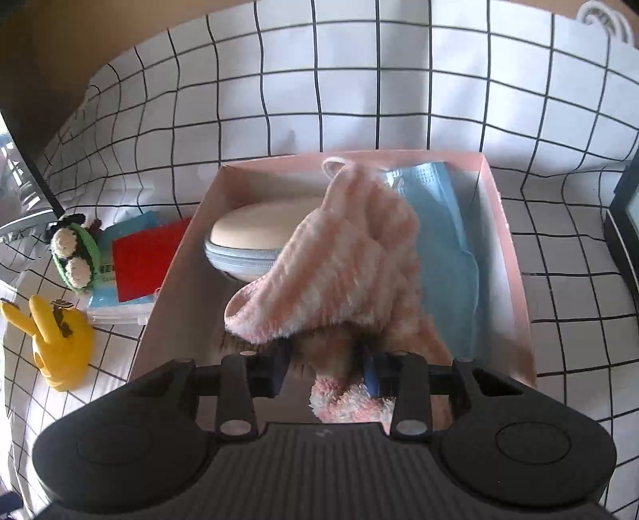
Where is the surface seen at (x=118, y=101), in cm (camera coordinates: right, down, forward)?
(-19.7, -16.4, 20.1)

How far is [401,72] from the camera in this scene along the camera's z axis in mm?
162

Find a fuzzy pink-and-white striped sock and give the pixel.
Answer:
(351, 271)

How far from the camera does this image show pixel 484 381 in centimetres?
7.3

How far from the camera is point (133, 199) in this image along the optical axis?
247 millimetres

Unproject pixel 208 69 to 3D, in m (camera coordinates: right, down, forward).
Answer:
(-0.084, -0.150, 0.171)

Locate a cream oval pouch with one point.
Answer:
[255, 227]

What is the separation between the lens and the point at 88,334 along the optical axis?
9.30 inches

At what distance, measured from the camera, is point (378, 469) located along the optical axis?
46mm

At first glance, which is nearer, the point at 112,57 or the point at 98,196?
the point at 112,57

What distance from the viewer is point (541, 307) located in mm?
167

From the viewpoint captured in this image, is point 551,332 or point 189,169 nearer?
point 551,332

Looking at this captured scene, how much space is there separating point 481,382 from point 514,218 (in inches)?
7.44

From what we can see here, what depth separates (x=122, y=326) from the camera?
240mm

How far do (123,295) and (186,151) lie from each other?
0.440 feet

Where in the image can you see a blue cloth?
(448, 241)

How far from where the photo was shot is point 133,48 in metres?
0.16

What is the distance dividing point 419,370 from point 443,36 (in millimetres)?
198

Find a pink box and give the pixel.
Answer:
(516, 280)

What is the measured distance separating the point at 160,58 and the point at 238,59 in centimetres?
7.8

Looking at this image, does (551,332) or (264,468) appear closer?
(264,468)
